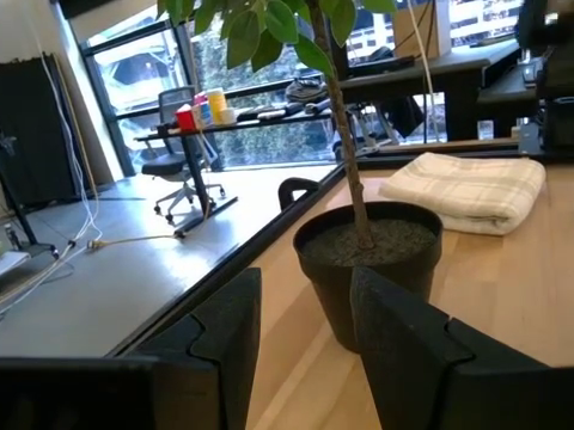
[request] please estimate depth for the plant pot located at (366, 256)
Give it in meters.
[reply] 0.316 m
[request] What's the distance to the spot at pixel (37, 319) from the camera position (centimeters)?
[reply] 213.3 cm
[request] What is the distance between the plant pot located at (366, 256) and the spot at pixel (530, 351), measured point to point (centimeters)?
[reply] 14.0 cm
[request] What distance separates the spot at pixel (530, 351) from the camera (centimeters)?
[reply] 29.5 cm
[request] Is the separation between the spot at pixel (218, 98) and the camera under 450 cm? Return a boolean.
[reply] true
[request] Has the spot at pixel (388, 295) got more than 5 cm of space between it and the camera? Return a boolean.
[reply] true
